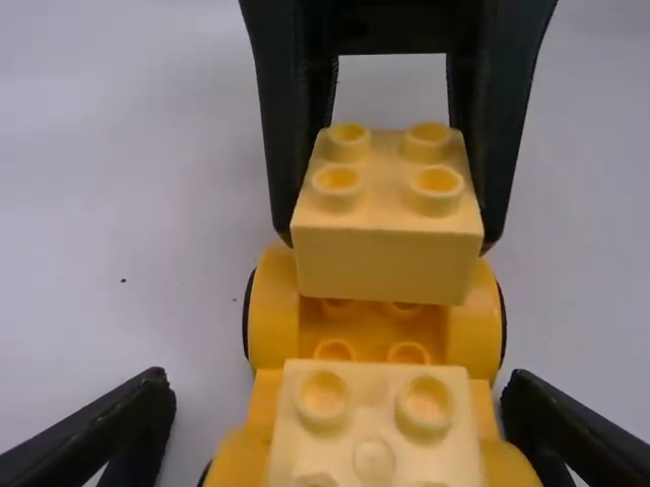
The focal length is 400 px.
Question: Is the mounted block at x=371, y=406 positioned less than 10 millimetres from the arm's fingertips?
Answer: no

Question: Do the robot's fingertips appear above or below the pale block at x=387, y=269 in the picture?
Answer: below

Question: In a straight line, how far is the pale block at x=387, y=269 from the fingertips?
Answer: 3.8 centimetres

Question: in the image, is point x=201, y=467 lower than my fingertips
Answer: yes

